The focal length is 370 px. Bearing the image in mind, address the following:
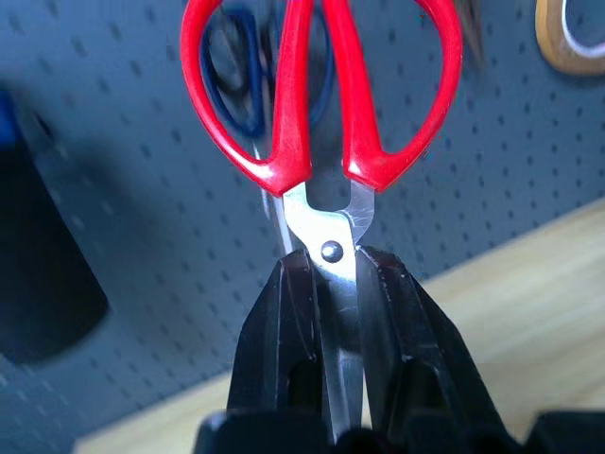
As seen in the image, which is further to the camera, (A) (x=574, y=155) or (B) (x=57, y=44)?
(A) (x=574, y=155)

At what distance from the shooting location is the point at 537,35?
262 mm

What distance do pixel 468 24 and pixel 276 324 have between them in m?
0.274

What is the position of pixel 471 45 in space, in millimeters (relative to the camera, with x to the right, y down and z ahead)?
(120, -131, 264)

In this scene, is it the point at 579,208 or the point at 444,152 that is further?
the point at 579,208

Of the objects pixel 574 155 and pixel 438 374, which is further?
pixel 574 155

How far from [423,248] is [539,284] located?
3.89 inches

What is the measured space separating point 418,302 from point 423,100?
0.241 metres

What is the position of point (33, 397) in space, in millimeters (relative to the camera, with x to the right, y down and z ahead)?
(-263, 165, 359)

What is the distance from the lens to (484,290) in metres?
0.330

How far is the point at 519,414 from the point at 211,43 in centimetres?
31.2

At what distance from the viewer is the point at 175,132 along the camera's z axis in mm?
258

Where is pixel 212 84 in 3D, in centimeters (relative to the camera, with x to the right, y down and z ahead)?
(-5.6, -8.9, 23.0)

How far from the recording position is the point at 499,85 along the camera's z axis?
0.281 meters

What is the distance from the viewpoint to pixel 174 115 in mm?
253

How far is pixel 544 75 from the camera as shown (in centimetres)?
28.5

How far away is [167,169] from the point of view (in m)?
0.269

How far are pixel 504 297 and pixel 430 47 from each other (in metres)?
0.211

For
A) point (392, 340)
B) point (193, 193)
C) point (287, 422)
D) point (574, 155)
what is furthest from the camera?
point (574, 155)

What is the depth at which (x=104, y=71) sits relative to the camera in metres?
0.234

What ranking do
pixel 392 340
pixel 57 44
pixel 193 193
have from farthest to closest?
pixel 193 193 → pixel 57 44 → pixel 392 340

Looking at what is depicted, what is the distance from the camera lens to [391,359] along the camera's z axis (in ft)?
0.219

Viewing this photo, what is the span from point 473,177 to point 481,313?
4.56 inches
